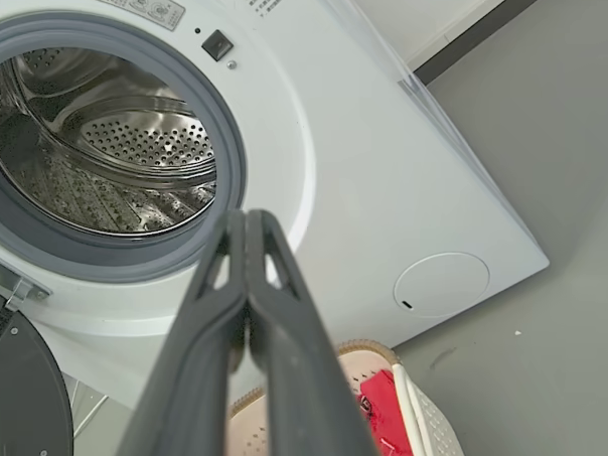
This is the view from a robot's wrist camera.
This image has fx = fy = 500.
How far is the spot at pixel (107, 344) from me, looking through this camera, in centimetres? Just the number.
66.4
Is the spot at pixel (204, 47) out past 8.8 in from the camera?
Yes.
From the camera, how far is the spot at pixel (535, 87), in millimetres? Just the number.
859
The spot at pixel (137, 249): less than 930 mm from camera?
Yes.
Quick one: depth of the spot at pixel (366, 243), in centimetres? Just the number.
57.5
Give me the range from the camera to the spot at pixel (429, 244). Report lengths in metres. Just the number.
0.583
